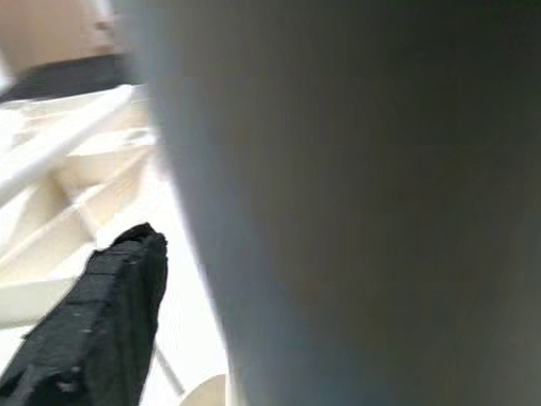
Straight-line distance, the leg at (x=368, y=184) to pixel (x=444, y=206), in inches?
Approx. 0.4 in.
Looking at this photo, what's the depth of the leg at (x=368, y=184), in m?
Approx. 0.049 m.
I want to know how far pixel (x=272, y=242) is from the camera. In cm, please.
Approx. 5.8 cm.
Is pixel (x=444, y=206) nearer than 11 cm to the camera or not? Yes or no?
Yes.
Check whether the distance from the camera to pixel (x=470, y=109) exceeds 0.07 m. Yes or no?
No.
